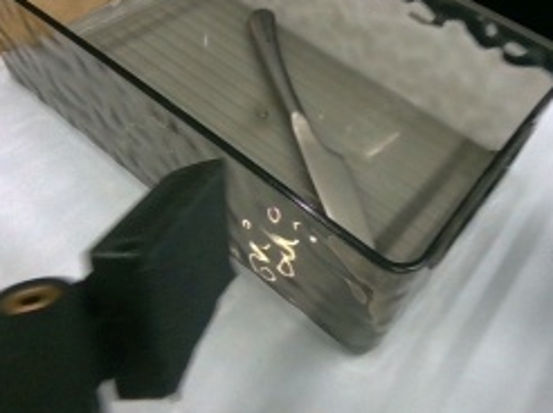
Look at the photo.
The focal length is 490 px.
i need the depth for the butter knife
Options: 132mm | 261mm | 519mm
261mm
